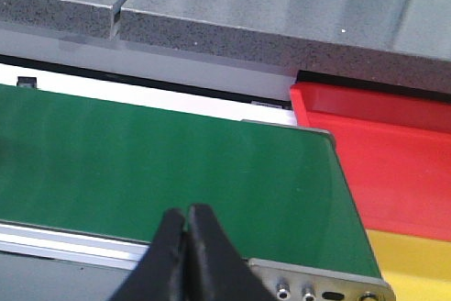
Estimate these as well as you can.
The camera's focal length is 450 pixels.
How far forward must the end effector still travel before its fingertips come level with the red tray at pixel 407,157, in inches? 13.6 inches
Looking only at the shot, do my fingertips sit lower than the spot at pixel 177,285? no
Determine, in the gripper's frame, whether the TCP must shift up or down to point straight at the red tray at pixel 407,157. down
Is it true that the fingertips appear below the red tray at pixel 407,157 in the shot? yes
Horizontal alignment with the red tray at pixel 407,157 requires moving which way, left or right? right
